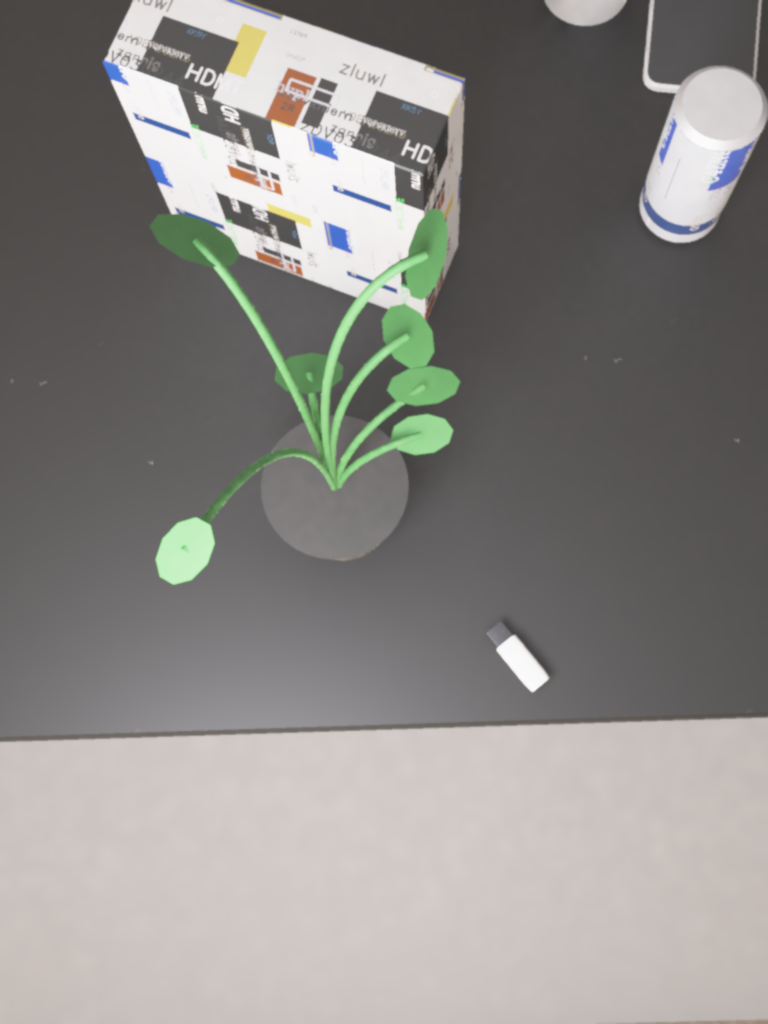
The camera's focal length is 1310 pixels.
Prompt: Tell me if the can seen at (x=702, y=152) is nearer to the camera than 100cm. Write 1 for yes and 0 for no.
Response: 1

Prompt: Is the distance from the camera to pixel (x=230, y=492) smaller than the distance from the camera to the box seen at (x=293, y=138)? Write 1 for yes and 0 for no.
Response: 1

Prompt: Depth estimate for the plug seen at (x=517, y=656), please. Roughly is fine. Tell me briefly.
Response: Somewhere near 80cm.

Prompt: Pixel (x=323, y=492) vs pixel (x=597, y=168): is the first one farther from the camera? Write 1 for yes and 0 for no.
Response: 0

Prompt: Can you tell how far pixel (x=751, y=872) is from the camera? Roughly is fine. Tell me briefly.
Response: Estimated at 161cm.

Prompt: Which of the two, pixel (x=115, y=3) or pixel (x=599, y=839), is further from the camera? Tell me briefly.
Response: The more distant is pixel (x=599, y=839).

